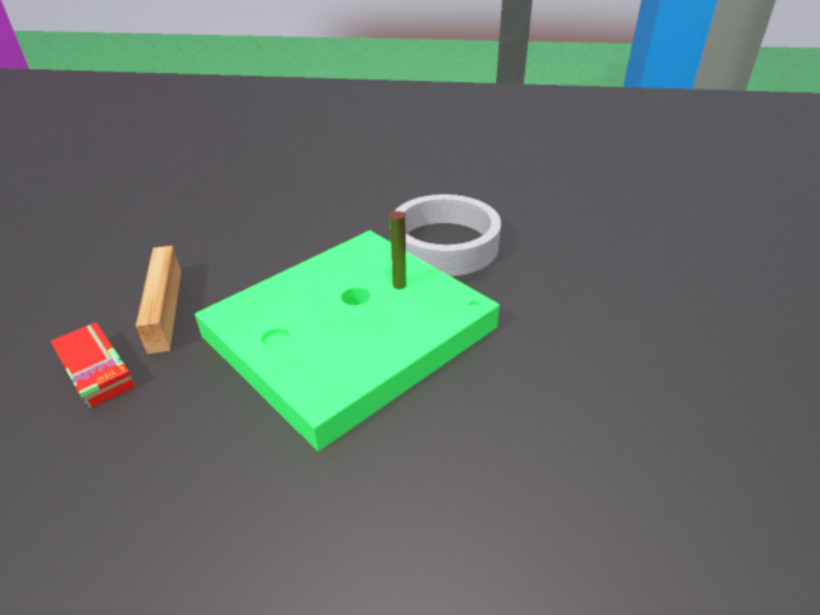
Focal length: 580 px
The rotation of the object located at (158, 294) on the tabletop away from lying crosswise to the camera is 77 degrees.
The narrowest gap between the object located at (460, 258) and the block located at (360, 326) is 6 mm.
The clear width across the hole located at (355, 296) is 21 mm.
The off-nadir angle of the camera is 52 degrees.
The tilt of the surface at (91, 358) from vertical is 90 degrees.
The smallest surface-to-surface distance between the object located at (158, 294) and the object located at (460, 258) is 172 mm.
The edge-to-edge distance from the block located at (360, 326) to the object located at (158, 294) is 20 mm.
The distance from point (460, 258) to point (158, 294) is 221 mm.
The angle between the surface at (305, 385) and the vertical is 90 degrees.
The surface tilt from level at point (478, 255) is 90 degrees.
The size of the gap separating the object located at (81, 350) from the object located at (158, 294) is 17 mm.
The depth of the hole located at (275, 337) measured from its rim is 4 mm.
